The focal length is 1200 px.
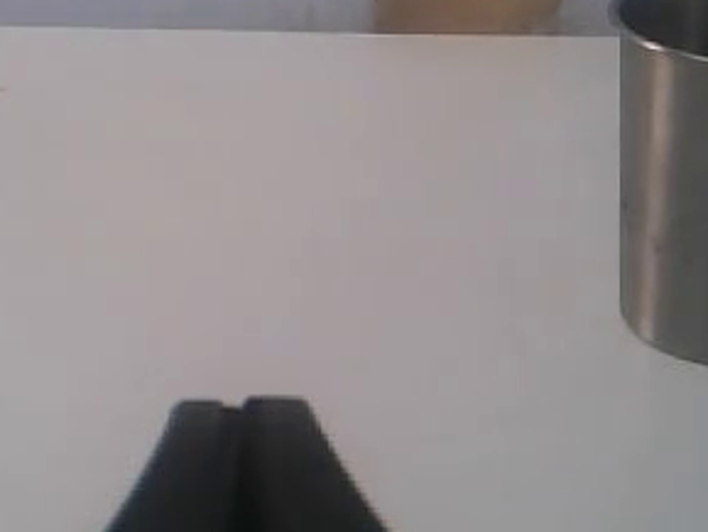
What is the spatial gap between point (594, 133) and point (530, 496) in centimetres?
24.1

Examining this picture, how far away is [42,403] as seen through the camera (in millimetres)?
421

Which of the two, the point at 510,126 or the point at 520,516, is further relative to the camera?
the point at 510,126

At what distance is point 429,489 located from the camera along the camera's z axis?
1.301 feet

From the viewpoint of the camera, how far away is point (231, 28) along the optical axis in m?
0.728

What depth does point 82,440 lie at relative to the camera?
0.407 m

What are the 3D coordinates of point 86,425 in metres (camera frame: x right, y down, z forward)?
(-0.091, 0.055, 0.413)

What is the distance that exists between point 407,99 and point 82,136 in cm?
16.8

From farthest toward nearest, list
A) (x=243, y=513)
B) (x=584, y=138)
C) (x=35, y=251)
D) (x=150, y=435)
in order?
(x=584, y=138) > (x=35, y=251) > (x=150, y=435) > (x=243, y=513)

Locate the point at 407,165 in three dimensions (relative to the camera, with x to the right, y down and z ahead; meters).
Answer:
(0.025, -0.047, 0.563)

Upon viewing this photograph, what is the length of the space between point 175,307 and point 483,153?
180 millimetres

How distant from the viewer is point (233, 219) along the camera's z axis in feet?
1.706

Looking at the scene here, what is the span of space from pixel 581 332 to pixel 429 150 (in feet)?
0.476

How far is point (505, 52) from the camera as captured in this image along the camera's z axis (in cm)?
67.0

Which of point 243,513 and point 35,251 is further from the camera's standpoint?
point 35,251

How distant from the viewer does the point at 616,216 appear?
525mm

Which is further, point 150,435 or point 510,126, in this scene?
point 510,126

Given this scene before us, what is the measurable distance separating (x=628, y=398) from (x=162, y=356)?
163 mm

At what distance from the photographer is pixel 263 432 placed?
10.9 cm

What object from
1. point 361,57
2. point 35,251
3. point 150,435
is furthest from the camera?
point 361,57

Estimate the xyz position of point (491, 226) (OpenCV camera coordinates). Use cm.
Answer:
(5.7, -1.7, 52.0)

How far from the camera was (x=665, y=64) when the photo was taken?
14.95 inches

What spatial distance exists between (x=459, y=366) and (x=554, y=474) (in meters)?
0.056
